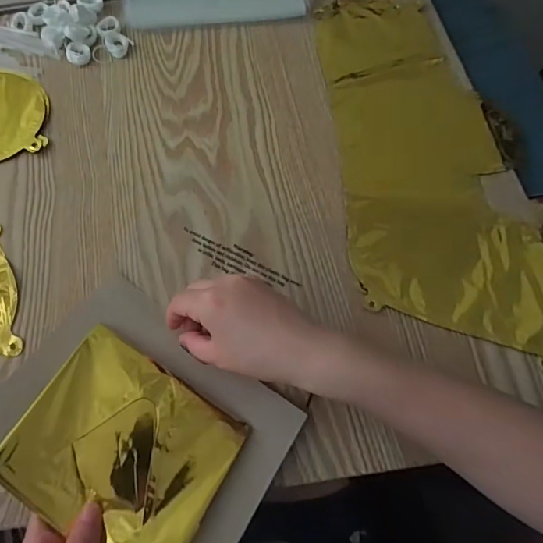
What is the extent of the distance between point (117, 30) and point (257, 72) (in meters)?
0.16

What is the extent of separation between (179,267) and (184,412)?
121mm

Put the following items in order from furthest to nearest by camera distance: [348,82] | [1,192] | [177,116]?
[348,82], [177,116], [1,192]

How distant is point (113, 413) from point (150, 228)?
0.524ft

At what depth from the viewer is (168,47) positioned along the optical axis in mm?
462

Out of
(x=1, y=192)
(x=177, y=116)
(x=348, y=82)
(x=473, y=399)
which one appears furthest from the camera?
(x=348, y=82)

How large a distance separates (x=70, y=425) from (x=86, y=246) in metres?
0.15

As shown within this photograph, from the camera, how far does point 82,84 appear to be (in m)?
0.42

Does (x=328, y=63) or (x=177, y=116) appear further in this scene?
(x=328, y=63)

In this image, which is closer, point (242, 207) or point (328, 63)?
point (242, 207)

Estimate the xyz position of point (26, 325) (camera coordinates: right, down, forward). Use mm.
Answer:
(-205, 45, 348)

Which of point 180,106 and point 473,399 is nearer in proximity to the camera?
point 473,399

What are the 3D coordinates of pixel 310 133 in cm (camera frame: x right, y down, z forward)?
(3.6, -14.5, 46.3)

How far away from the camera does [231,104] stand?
0.46 m

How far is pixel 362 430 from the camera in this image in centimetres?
38.8

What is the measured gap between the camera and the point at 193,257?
0.40m

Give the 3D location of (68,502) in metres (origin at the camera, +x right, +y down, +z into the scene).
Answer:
(-0.138, 0.152, 0.297)

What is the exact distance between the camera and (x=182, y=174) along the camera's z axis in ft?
1.38

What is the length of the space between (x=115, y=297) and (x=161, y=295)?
0.04 metres

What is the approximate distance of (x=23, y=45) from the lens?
0.42 m

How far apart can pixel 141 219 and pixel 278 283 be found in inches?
5.37

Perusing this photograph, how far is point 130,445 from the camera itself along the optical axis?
321mm

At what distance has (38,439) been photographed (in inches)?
11.70
